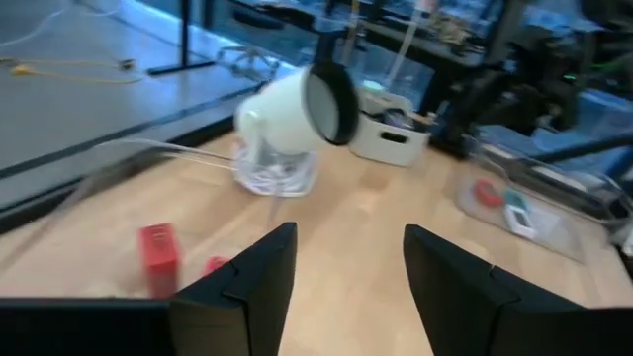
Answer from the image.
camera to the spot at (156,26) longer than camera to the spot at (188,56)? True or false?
True.
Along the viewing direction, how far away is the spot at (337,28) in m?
Approximately 1.96 m.
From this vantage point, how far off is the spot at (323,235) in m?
Approximately 0.43 m.
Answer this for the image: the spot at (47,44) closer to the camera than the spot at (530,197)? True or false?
False.
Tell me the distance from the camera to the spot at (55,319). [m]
Approximately 0.04 m.
